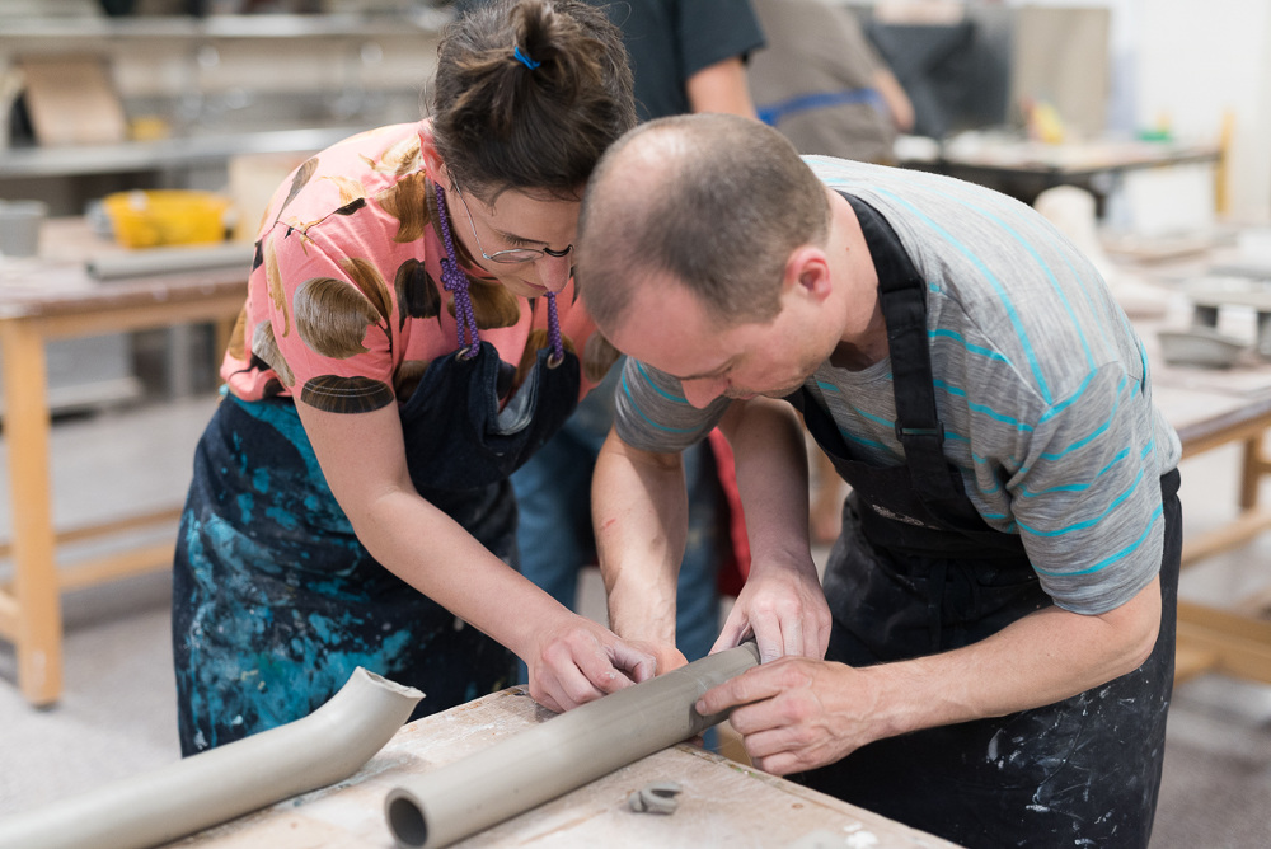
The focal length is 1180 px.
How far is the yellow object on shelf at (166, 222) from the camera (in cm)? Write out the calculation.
Endpoints: (106, 212), (229, 203)
True size ~ 28.9 cm
Size in the image = sqrt((229 - 106)**2 + (212 - 203)**2) = 123 px
Distance = focal length * true size / size in the image = 1180 * 28.9 / 123 = 277.3 cm
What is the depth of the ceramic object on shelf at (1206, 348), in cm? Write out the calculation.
Endpoints: (1158, 341), (1244, 349)
True size ~ 15.4 cm
Size in the image = sqrt((1244 - 1158)**2 + (349 - 341)**2) = 86 px
Distance = focal length * true size / size in the image = 1180 * 15.4 / 86 = 211.3 cm
